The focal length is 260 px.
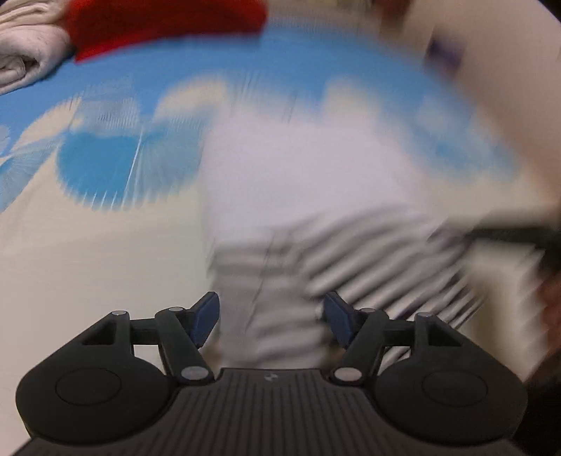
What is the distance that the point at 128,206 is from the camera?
0.255m

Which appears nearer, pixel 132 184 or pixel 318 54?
pixel 132 184

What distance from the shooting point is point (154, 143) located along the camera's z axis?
31.8 centimetres

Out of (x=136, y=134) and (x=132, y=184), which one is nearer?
(x=132, y=184)

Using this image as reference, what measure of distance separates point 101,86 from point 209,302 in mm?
543

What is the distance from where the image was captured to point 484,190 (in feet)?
1.401

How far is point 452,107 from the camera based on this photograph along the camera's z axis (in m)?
0.680

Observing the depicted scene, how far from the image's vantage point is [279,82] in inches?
18.88

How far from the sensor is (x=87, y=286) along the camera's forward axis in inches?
7.83

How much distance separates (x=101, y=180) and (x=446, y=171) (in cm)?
57.8

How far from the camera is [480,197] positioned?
40.6cm

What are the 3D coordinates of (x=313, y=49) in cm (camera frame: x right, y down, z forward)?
(12.6, -58.2, 66.6)

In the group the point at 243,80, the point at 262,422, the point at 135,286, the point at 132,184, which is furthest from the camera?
the point at 243,80

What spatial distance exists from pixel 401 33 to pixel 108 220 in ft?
5.597

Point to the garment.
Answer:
[309, 182]

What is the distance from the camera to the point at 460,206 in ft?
1.207

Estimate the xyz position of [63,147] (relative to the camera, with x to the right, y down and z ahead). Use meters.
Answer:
(-0.320, -0.133, 0.284)

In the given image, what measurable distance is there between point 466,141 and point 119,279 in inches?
31.96
